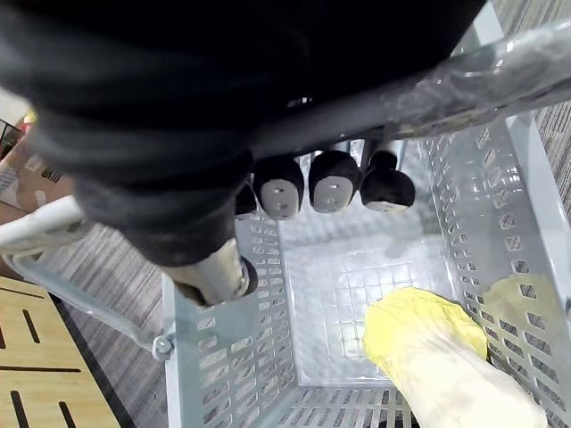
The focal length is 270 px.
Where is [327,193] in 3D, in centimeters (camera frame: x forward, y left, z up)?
(10.3, -1.9, 1.1)

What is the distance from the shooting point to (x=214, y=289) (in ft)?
0.286

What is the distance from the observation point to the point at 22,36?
0.039 metres

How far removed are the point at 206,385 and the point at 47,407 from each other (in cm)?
70.9

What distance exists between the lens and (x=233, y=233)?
0.079 m

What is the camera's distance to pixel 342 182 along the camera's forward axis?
9.7 cm

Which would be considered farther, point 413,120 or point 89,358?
point 89,358

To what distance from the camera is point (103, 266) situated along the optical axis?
1001mm

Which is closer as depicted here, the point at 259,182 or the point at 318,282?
the point at 259,182

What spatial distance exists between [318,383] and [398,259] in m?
0.186

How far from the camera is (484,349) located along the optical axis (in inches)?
9.43

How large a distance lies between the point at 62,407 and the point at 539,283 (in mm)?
946

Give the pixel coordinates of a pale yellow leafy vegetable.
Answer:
(428, 342)

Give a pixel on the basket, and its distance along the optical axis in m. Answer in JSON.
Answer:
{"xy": [214, 357], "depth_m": 0.240}

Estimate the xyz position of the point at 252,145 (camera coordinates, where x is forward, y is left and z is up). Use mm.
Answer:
(75, 7, 22)

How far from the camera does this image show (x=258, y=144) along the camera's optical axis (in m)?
0.082

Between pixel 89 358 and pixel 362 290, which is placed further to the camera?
pixel 89 358

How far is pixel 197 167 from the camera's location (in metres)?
0.057

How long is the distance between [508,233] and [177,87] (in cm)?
21.0
